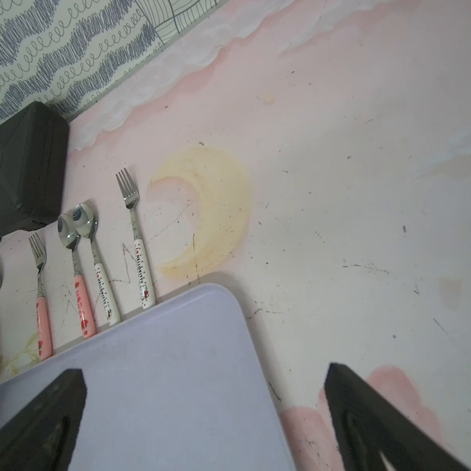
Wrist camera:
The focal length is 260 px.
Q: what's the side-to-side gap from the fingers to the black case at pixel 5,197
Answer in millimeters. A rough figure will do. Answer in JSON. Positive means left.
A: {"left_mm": 290}
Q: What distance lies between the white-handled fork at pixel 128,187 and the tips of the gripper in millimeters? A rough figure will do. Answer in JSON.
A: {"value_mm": 309}
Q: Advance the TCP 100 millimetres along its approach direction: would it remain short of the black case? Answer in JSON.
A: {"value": true}
